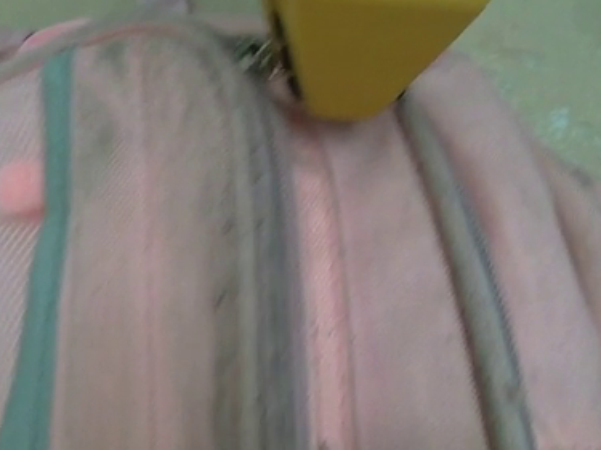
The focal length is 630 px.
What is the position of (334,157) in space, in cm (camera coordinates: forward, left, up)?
(14.1, -0.7, 1.5)

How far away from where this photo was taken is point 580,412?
0.408ft

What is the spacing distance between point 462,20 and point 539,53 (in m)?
0.183

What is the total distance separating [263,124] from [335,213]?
2.5 cm

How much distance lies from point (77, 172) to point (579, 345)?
11.5 centimetres

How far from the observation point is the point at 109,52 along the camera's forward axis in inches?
5.77

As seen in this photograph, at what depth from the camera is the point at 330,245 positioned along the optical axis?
13.4 cm

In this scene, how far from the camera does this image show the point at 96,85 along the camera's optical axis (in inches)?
5.72

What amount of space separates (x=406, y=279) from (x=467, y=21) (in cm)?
5.1

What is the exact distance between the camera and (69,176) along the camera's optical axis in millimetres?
142

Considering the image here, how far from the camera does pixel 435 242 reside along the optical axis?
133 millimetres

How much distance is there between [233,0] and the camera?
313 millimetres

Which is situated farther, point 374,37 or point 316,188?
point 316,188

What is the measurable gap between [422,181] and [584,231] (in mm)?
41

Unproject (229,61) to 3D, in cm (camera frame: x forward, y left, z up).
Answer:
(13.5, 1.5, 3.5)

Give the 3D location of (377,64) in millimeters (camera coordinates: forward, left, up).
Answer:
(118, -14, 29)

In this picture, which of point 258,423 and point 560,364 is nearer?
point 258,423

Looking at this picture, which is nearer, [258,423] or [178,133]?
[258,423]

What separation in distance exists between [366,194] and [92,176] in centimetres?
6.1

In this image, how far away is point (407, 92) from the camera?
0.491 feet

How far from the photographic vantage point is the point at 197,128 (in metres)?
0.132
